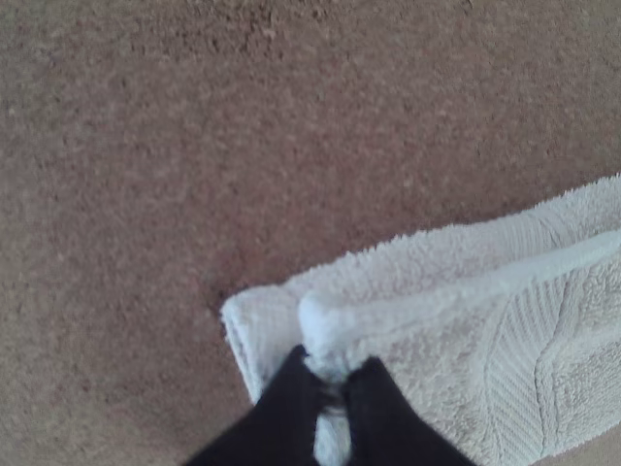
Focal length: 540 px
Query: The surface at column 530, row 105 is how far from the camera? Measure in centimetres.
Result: approximately 14 centimetres
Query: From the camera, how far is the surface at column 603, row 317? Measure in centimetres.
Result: approximately 16 centimetres
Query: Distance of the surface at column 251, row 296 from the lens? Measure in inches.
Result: approximately 5 inches
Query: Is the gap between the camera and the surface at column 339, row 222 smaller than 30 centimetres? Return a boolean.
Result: true
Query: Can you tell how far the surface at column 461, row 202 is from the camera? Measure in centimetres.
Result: approximately 14 centimetres
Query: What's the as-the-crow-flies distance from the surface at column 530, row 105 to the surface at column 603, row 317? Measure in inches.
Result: approximately 3 inches
